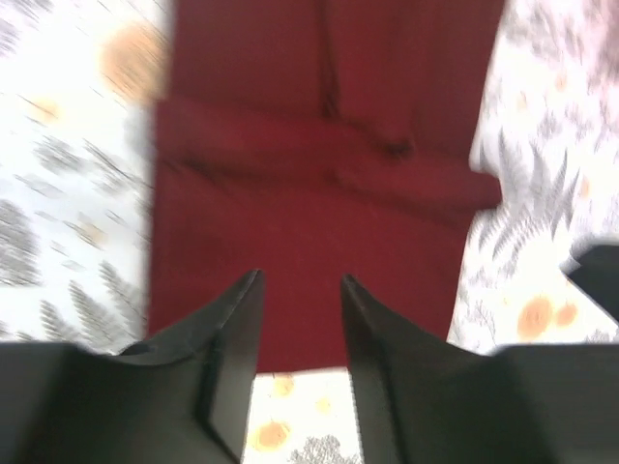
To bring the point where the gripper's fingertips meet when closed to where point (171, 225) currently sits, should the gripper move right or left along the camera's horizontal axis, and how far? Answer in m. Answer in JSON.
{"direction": "left", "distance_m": 0.072}

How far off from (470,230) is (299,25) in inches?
7.31

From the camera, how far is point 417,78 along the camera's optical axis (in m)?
0.240

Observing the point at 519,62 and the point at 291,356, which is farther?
the point at 519,62

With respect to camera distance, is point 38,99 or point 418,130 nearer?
point 38,99

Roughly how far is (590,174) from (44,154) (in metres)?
0.405

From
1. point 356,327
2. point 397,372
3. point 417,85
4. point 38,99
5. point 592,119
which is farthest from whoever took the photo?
point 592,119

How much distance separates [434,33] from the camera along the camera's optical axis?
240 mm

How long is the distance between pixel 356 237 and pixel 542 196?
18.0cm

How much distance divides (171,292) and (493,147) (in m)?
0.251

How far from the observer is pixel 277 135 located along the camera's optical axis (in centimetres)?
20.3

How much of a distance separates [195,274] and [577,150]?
32.1 cm

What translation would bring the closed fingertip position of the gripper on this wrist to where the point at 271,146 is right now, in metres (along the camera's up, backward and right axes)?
(0.065, -0.053, -0.015)

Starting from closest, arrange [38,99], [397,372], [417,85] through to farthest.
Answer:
[397,372], [38,99], [417,85]

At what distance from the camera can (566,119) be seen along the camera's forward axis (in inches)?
11.91

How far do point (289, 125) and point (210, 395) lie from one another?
164 millimetres

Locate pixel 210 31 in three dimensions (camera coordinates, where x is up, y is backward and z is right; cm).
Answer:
(10.9, -20.0, -4.9)

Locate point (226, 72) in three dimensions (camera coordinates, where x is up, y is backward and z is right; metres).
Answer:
(0.088, -0.203, -0.040)

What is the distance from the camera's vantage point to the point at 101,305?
0.217 metres

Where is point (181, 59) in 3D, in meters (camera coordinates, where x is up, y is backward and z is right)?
(0.094, -0.201, -0.064)

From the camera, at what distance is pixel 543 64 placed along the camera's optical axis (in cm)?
28.4

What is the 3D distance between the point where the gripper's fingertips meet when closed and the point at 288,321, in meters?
0.102

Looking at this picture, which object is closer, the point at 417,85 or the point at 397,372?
the point at 397,372

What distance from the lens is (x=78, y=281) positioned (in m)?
0.210

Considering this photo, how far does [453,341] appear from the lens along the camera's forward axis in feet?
1.027

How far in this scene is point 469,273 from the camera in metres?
0.303

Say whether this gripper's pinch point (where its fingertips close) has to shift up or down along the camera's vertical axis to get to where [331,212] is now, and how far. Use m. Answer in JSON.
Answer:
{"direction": "up", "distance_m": 0.033}
